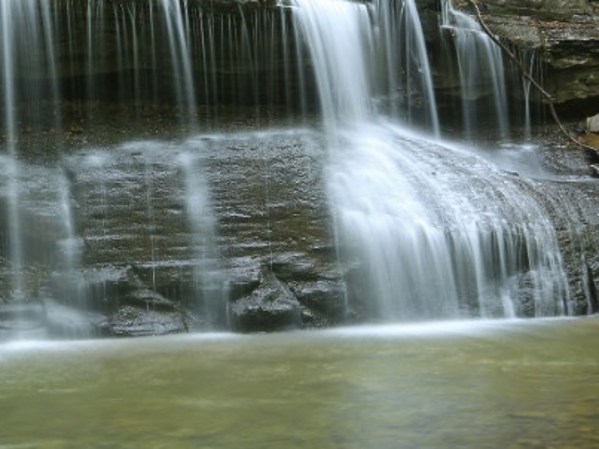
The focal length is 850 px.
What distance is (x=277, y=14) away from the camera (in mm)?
11194

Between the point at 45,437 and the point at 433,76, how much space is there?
9936 mm

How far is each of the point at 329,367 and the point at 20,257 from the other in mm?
3683

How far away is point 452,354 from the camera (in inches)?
266

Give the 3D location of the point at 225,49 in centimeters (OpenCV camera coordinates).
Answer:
(-96, -226, 1098)

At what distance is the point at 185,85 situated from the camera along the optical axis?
10.9 meters

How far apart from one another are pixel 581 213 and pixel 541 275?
100cm

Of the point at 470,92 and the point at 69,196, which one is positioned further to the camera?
the point at 470,92

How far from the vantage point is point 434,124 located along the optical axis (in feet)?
42.3

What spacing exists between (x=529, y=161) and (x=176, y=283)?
6.23 metres

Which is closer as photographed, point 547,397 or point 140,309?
point 547,397

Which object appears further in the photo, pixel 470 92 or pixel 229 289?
pixel 470 92

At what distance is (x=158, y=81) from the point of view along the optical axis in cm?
1074

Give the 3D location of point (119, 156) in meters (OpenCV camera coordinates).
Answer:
(-2.06, -0.78, 9.59)

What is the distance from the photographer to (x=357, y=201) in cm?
951

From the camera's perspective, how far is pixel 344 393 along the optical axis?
5222 mm

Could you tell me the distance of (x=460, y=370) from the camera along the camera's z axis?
236 inches

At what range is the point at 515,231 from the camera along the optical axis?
954 centimetres

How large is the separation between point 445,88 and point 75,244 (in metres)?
6.71

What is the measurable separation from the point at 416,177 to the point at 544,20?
4.76m

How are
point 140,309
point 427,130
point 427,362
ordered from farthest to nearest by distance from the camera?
point 427,130 → point 140,309 → point 427,362

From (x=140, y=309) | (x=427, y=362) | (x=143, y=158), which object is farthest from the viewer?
(x=143, y=158)

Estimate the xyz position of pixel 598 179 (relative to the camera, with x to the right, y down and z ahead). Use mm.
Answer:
(3825, -593, 11680)
